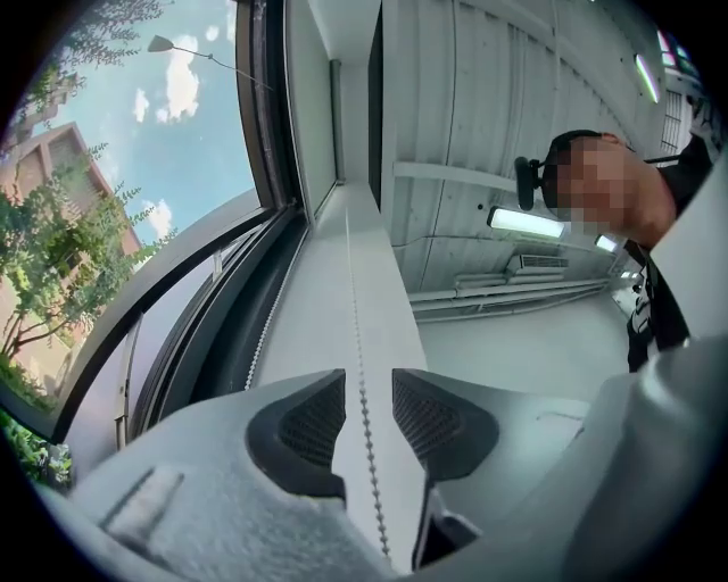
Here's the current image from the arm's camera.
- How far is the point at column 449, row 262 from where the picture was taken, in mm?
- It's roughly 1878 mm from the lens.
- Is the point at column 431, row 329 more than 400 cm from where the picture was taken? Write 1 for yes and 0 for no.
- 0
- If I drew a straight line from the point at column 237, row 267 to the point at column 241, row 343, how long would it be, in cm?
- Close to 11.7 cm.
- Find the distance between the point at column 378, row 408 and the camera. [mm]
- Roughly 165 mm.
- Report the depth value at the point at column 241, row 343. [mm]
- About 186 mm from the camera.
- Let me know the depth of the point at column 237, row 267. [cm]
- Somewhere near 22.8 cm.
